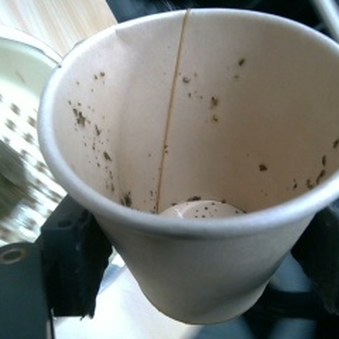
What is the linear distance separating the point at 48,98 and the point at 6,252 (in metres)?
0.035

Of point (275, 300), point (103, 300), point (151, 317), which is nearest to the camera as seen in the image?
point (103, 300)

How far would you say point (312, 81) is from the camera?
3.01 inches

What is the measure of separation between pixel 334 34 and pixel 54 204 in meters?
1.396

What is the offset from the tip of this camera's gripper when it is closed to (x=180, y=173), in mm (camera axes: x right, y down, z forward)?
(-6, -5, 12)

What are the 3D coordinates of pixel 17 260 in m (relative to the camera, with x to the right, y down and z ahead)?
(-0.032, 0.019, 0.065)

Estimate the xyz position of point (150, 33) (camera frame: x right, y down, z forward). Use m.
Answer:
(-0.005, -0.039, 0.088)

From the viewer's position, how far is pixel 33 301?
5.4cm

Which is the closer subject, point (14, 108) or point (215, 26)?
point (215, 26)

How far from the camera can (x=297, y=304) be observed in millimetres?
1266

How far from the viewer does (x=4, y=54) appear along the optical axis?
0.159 m

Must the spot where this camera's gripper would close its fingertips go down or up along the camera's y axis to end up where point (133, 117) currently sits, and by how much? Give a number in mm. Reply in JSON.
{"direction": "up", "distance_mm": 23}

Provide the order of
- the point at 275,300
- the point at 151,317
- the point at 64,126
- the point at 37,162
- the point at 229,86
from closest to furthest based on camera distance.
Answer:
the point at 64,126 → the point at 229,86 → the point at 37,162 → the point at 151,317 → the point at 275,300

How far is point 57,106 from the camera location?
66 millimetres

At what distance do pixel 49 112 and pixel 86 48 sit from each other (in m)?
0.024

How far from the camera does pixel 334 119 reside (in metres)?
0.070

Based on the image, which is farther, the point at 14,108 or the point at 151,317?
the point at 151,317

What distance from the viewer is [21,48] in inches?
6.36

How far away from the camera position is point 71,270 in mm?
70

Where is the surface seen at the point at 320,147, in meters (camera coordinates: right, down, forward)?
(0.038, -0.005, 0.076)

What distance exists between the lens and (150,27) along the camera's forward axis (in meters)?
0.087

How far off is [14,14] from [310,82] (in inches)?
13.57

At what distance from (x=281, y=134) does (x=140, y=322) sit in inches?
9.99

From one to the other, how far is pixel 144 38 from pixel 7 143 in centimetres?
11.2

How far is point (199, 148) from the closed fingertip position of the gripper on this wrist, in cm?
1.5

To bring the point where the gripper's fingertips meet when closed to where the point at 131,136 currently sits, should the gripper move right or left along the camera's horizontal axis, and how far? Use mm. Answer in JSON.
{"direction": "left", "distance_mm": 22}

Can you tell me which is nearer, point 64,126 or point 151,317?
point 64,126
